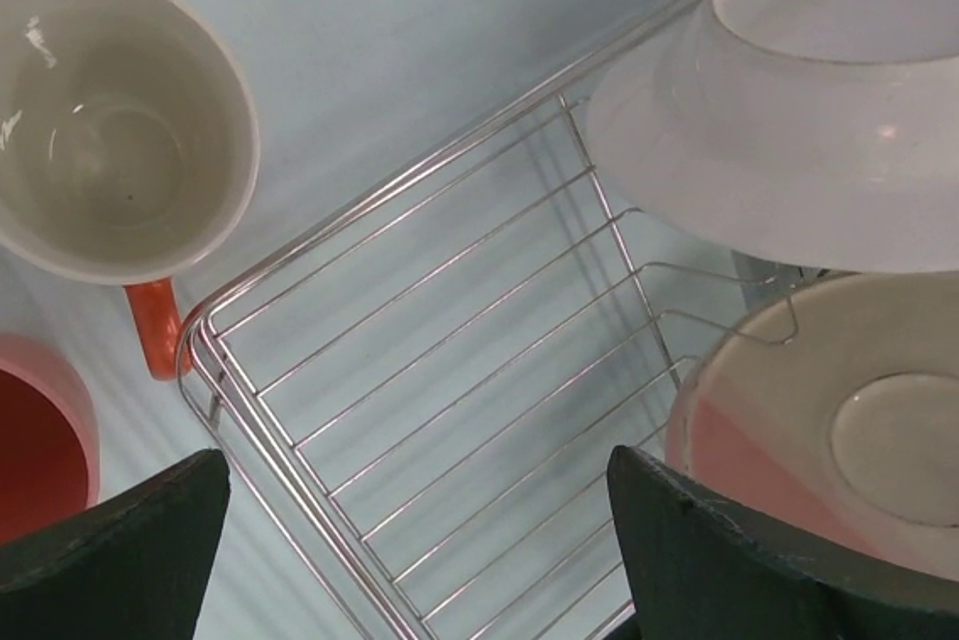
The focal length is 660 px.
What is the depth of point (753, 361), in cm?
30.4
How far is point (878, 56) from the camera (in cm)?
20.5
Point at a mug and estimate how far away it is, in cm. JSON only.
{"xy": [92, 132], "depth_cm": 25.8}
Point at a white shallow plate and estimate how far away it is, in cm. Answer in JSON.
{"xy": [783, 127], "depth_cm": 21.8}
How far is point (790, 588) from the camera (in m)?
0.075
